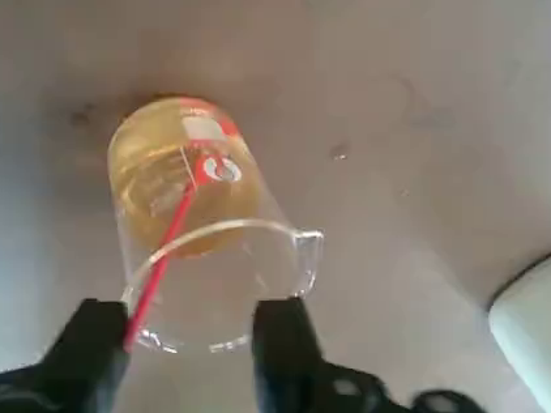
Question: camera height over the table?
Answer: About 21.2 centimetres.

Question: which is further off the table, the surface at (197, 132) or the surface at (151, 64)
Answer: The surface at (197, 132).

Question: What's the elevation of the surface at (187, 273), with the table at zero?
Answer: About 5.7 centimetres.

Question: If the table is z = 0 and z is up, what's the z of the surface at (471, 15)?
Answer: About 0.0 centimetres.

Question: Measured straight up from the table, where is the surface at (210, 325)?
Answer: About 8.7 centimetres.

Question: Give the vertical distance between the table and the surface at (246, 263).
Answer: About 6.2 centimetres.

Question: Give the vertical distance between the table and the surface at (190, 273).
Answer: About 5.7 centimetres.

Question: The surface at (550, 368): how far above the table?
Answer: About 7.5 centimetres.

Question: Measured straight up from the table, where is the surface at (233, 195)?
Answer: About 7.5 centimetres.

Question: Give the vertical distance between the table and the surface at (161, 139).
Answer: About 3.2 centimetres.

